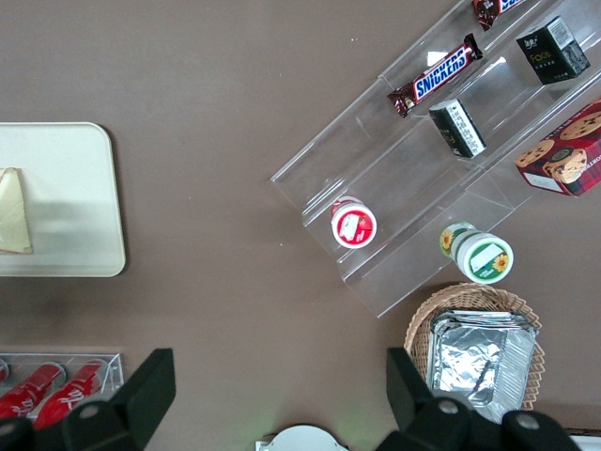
Input: What's the distance to the tray located at (76, 188) from the camera position?
(A) 0.614 m (B) 0.280 m
Output: A
Input: What's the distance to the point at (470, 305) from the camera position?
(A) 0.631 m (B) 1.312 m
Output: A
Input: What's the distance to the point at (304, 137) from the camera position?
(A) 0.582 m (B) 0.168 m (C) 1.083 m (D) 0.313 m
Output: A
Input: What's the distance to the point at (428, 367) from the camera position?
(A) 2.101 m (B) 0.606 m (C) 1.129 m
Output: B
Input: What's the distance to the point at (390, 317) from the camera position?
(A) 0.664 m (B) 0.427 m
Output: A
Input: What's the distance to the point at (321, 409) from the camera position?
(A) 0.374 m (B) 1.343 m (C) 0.709 m (D) 0.197 m
Output: C
Input: Range to the point at (509, 163)?
(A) 0.139 m (B) 0.280 m (C) 0.564 m
Output: C
Input: What's the camera's distance to the point at (392, 245)?
(A) 0.593 m (B) 0.399 m
Output: A
